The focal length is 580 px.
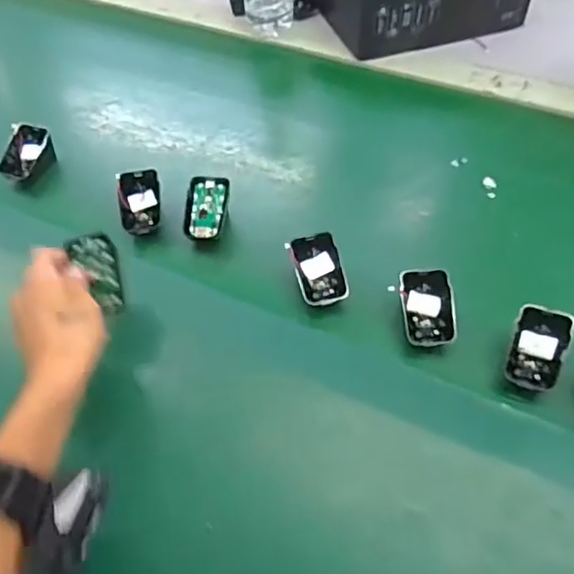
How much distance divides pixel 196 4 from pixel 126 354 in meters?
0.60

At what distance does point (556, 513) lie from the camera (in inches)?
17.27

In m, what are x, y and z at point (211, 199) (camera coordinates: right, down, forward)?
(-0.082, -0.087, 0.613)

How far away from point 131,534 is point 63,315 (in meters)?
0.21

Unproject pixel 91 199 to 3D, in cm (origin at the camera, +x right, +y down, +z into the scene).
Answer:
(-22.8, -9.5, 66.5)

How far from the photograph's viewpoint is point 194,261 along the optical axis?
60.5 centimetres

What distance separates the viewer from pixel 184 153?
2.323 feet

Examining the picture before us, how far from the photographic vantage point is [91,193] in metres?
0.67

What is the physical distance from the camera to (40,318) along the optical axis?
0.43m

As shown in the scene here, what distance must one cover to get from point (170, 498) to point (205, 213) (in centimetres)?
28.9

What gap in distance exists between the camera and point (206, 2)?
0.90 m

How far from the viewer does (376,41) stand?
2.535 ft

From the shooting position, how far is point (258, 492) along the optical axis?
519 millimetres

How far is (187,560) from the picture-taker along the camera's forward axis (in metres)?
0.49

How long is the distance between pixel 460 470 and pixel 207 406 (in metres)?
0.23

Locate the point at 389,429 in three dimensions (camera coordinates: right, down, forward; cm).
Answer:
(8.9, 13.0, 50.7)
